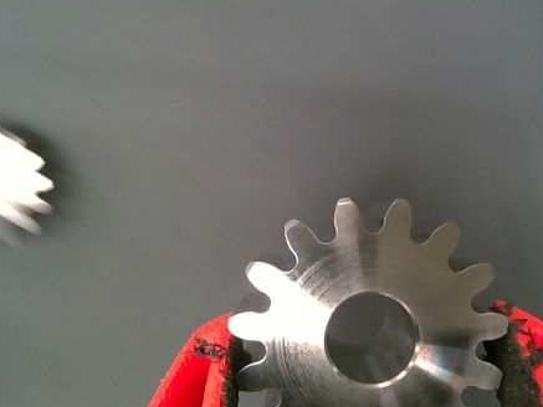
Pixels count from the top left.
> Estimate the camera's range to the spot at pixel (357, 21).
192 millimeters.
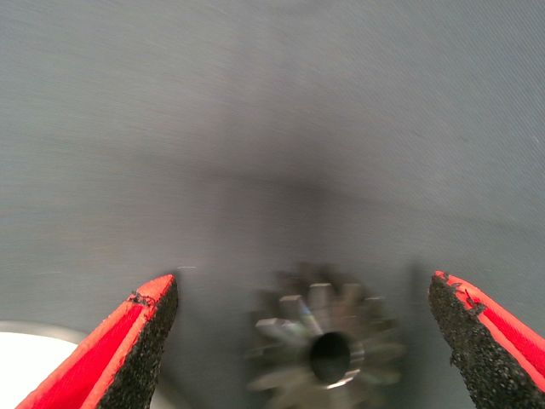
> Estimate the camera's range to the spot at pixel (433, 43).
124 millimeters.
